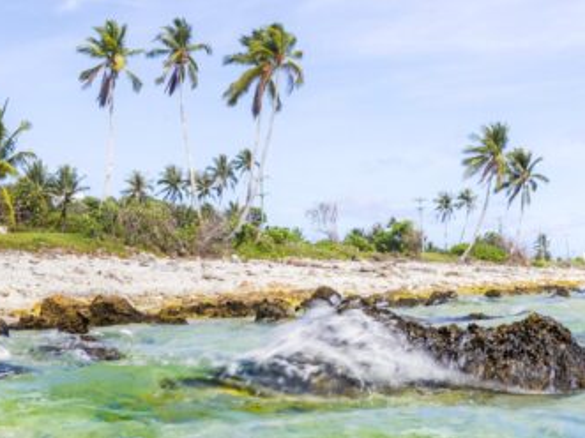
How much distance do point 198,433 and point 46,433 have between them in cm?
94

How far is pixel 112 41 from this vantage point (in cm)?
4909

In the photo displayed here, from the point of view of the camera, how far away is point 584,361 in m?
7.91

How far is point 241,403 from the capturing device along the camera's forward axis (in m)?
6.43

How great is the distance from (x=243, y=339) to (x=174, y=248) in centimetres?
3249

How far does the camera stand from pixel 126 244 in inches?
1688

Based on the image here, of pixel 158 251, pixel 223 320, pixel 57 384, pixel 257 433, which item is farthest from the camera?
pixel 158 251

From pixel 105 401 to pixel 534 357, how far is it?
3690 millimetres

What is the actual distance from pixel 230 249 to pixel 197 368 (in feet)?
124

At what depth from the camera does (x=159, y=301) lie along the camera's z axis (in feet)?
67.6

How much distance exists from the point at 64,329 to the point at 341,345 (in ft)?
16.8

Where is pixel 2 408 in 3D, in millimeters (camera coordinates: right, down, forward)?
(-2007, 1317, 5918)

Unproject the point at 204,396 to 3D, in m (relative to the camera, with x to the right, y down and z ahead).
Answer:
(-0.69, 1.38, 6.74)

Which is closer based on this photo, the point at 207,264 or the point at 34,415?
the point at 34,415

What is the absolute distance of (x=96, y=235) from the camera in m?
42.9

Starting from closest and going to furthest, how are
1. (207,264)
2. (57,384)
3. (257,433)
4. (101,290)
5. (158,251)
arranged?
(257,433) → (57,384) → (101,290) → (207,264) → (158,251)

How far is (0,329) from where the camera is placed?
431 inches

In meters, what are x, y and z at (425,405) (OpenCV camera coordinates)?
(0.97, 1.37, 6.51)

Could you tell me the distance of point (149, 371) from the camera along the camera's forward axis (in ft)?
25.8

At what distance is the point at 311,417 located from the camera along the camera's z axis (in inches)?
232

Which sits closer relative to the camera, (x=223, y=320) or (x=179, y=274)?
(x=223, y=320)

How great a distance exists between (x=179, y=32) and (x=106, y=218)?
13.2 m

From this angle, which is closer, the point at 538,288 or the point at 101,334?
the point at 101,334
